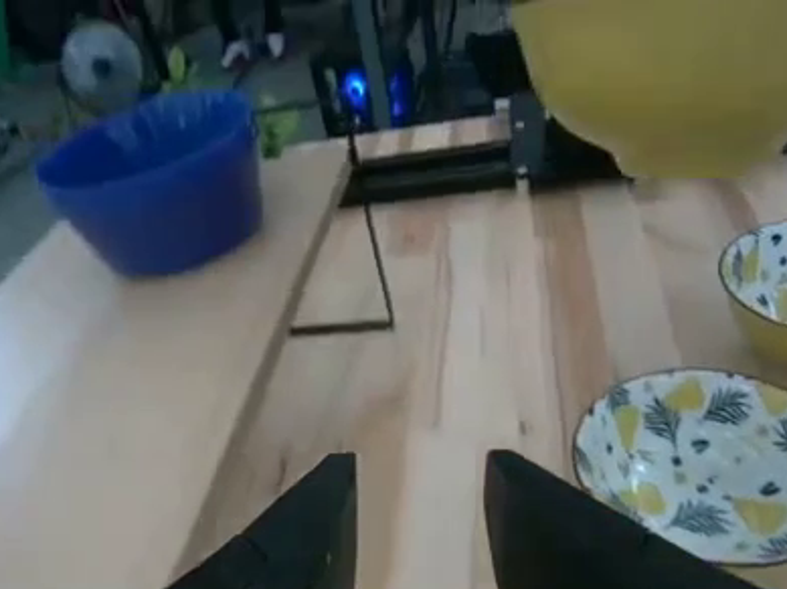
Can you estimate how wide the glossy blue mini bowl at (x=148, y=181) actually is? 10.3cm.
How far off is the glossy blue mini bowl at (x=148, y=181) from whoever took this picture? 30.5cm.
